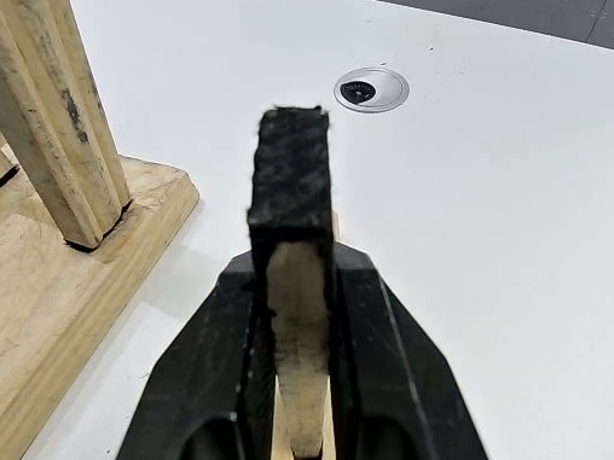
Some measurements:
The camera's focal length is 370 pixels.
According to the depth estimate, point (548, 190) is 224 millimetres from the camera.
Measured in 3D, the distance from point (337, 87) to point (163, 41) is 188 millimetres.
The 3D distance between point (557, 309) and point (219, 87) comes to 283 millimetres.
